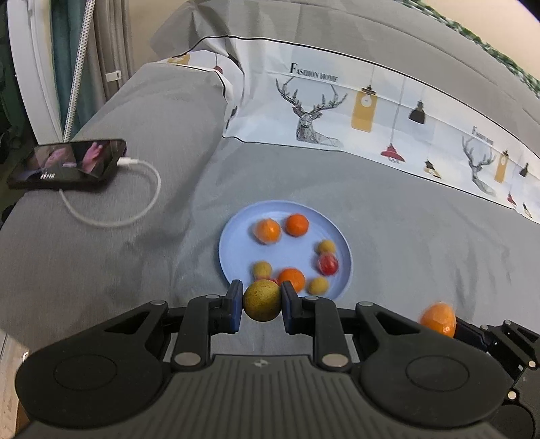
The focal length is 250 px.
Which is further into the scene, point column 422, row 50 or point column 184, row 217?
Point column 422, row 50, it's more distant.
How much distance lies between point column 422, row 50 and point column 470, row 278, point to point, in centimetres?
That's roughly 59.9 centimetres.
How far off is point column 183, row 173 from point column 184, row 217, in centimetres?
About 7.7 centimetres.
